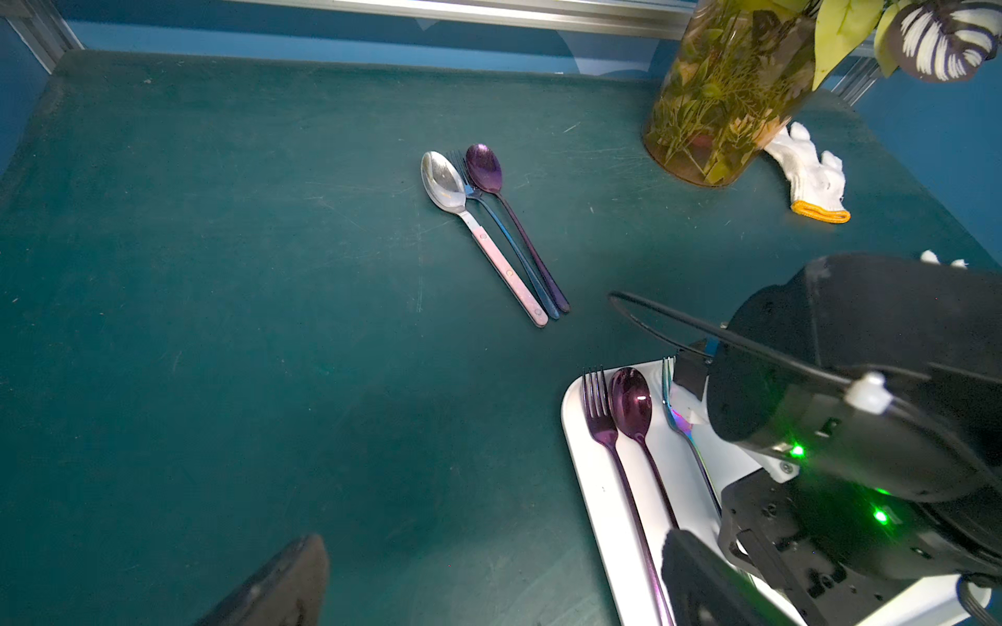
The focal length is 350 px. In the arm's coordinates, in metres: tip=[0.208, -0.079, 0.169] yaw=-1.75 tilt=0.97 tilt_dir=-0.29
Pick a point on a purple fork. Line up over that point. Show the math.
Purple fork: pixel (599, 412)
Spot straight below the gripper: (457, 534)
Offset right in the image ≈ 0.109 m
Offset up in the image ≈ 0.080 m
Image right, in the arm's axes = (cos(yaw), sin(yaw)) = (cos(-1.75), sin(-1.75)) = (-0.178, -0.984)
Image up, in the arm's axes = (-sin(yaw), cos(yaw)) = (0.984, -0.178)
Move = offset right · image right + offset up · image up = 0.109 · (-0.178, -0.984) + 0.080 · (0.984, -0.178) = (0.059, -0.121) m
Target = tip + move = (0.208, -0.079) + (0.059, -0.121) = (0.267, -0.200) m
Length of the move = √(0.059² + (-0.121)²) = 0.135 m
Already lined up (within 0.02 m)? 0.135 ≥ 0.02, so no
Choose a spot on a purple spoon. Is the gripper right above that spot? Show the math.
Purple spoon: pixel (632, 400)
Spot straight below the gripper: (457, 534)
Offset right in the image ≈ 0.133 m
Offset up in the image ≈ 0.087 m
Image right, in the arm's axes = (cos(yaw), sin(yaw)) = (cos(-1.75), sin(-1.75)) = (-0.178, -0.984)
Image up, in the arm's axes = (-sin(yaw), cos(yaw)) = (0.984, -0.178)
Move = offset right · image right + offset up · image up = 0.133 · (-0.178, -0.984) + 0.087 · (0.984, -0.178) = (0.062, -0.146) m
Target = tip + move = (0.208, -0.079) + (0.062, -0.146) = (0.270, -0.225) m
Length of the move = √(0.062² + (-0.146)²) = 0.159 m
Lined up (within 0.02 m)? 0.159 ≥ 0.02, so no
